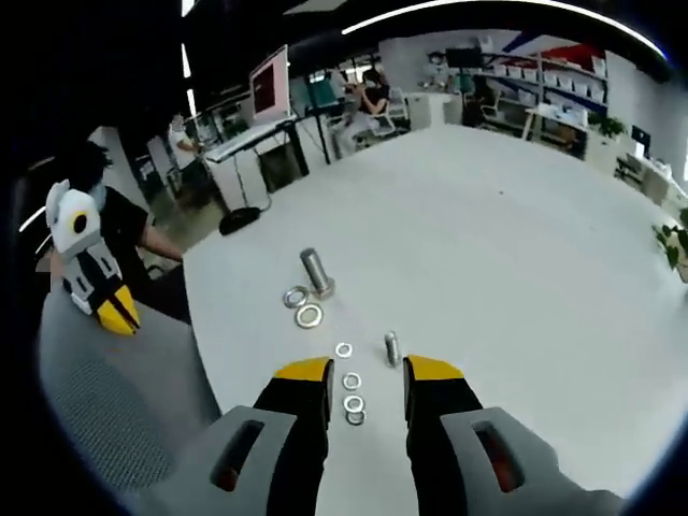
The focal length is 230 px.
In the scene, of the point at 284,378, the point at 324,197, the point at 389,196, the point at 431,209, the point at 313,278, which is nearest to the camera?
the point at 284,378

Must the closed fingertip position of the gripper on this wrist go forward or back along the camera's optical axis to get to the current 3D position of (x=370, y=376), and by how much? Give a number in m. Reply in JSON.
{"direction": "forward", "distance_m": 0.073}

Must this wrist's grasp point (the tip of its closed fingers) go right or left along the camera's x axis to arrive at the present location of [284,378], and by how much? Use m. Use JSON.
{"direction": "left", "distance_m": 0.042}

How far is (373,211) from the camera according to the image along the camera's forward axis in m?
0.415

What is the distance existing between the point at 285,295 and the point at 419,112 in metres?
3.799

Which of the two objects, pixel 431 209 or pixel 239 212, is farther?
pixel 239 212

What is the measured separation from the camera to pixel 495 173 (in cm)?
46.7

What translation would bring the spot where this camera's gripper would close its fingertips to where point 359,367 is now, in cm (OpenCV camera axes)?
(-1.1, 5.5, 8.3)

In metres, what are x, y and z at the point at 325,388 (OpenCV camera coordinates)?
(-0.014, 0.051, 0.078)

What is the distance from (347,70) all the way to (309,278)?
4865 mm

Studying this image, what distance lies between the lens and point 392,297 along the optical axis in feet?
0.877

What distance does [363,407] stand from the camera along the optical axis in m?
0.178

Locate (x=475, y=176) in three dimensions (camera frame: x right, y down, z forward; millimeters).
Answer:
(273, -190, 463)

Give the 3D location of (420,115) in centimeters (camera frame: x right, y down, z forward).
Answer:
(98.6, -229.8, 307.2)

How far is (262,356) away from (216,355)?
0.254 ft

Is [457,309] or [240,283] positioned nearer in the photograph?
[457,309]

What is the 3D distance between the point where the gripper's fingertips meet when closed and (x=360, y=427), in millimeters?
104

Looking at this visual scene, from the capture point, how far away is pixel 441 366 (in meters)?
0.093

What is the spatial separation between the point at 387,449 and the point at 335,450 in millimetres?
46

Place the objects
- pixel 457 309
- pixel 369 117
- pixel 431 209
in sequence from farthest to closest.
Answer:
pixel 369 117
pixel 431 209
pixel 457 309

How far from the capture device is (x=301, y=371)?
8.7cm

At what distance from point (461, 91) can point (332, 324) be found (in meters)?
4.265

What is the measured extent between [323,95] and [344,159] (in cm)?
134.8

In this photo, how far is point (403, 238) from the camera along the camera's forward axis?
1.128 feet

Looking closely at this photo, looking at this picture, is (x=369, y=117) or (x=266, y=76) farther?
(x=369, y=117)

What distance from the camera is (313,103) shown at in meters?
1.538

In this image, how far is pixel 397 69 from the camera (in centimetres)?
355.9
